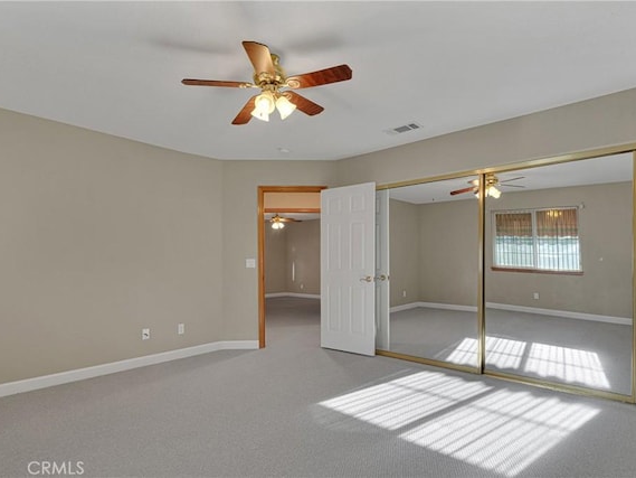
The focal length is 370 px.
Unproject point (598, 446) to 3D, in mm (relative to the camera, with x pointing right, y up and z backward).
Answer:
(1842, -1360, -2468)

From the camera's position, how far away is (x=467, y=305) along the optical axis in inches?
164

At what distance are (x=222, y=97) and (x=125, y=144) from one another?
177 cm

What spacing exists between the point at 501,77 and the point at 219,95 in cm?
223

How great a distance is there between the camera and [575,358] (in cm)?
358

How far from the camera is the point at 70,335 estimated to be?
3.67 meters

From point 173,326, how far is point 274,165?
98.4 inches

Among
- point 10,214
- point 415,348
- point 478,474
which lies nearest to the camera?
point 478,474

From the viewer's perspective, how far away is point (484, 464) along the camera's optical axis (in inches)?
89.1

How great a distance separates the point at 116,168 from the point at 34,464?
115 inches

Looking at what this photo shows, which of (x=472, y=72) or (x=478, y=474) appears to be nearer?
(x=478, y=474)

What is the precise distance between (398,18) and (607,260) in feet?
9.43

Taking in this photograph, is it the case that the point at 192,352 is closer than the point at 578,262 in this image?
No

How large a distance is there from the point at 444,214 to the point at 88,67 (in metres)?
3.70

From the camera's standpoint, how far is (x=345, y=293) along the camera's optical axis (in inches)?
190

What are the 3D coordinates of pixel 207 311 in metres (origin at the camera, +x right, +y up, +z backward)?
(-1.49, -0.97, -4.87)

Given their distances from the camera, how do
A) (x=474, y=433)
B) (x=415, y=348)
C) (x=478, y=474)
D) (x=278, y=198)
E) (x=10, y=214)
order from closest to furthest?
(x=478, y=474), (x=474, y=433), (x=10, y=214), (x=415, y=348), (x=278, y=198)

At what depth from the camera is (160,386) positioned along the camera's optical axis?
352 cm

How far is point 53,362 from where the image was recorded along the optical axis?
139 inches

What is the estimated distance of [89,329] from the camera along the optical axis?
3.81 meters

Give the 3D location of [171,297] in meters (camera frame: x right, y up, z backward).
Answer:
(-1.83, -0.73, -4.54)

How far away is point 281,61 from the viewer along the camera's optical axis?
8.25 feet

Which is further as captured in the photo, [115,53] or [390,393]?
[390,393]
